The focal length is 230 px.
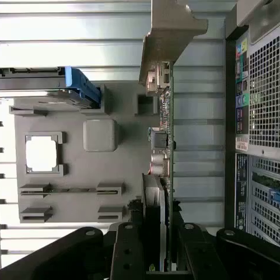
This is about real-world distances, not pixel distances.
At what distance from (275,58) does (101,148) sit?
0.652 feet

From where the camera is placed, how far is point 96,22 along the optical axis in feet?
1.113

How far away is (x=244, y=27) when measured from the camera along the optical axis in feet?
0.932

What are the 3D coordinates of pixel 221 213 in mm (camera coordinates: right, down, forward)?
(125, 113, 349)

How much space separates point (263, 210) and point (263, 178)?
4.2cm

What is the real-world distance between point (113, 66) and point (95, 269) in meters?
0.296

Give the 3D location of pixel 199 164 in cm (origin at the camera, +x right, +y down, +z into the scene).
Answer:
(9.1, 3.8, 34.7)

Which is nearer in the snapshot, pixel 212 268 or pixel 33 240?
pixel 212 268

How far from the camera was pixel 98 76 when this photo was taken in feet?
1.126

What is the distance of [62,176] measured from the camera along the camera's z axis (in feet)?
1.082

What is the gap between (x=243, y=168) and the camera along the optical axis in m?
0.329

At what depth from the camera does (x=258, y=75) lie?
10.48 inches

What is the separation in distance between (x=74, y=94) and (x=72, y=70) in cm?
3.0

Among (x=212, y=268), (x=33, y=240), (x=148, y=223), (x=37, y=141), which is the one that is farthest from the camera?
(x=33, y=240)

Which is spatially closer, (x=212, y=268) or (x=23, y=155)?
(x=212, y=268)

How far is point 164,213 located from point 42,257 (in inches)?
2.46

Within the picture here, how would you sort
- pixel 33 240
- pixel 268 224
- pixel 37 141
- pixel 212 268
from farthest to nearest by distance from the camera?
pixel 33 240, pixel 37 141, pixel 268 224, pixel 212 268

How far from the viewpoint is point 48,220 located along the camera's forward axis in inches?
13.62

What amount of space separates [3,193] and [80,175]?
12.7 cm

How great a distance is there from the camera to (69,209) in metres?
0.344

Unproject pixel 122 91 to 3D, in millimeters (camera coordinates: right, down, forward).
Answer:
(-25, -71, 340)

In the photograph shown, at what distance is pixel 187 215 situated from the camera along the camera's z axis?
349 millimetres

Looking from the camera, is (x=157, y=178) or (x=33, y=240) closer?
(x=157, y=178)
